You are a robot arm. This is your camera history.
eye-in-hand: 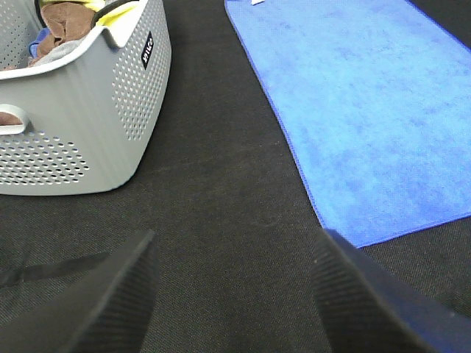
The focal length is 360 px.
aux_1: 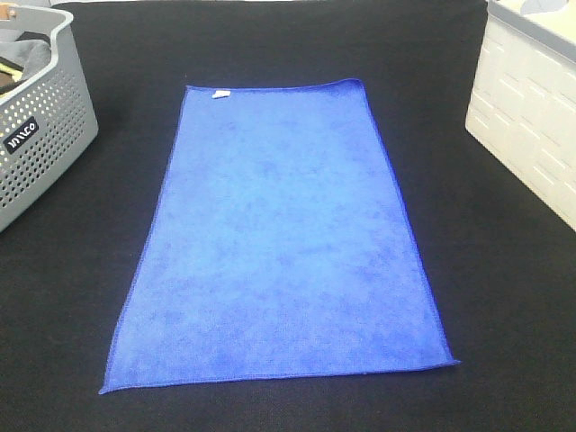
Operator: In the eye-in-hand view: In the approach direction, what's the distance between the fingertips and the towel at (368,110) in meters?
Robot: 0.393
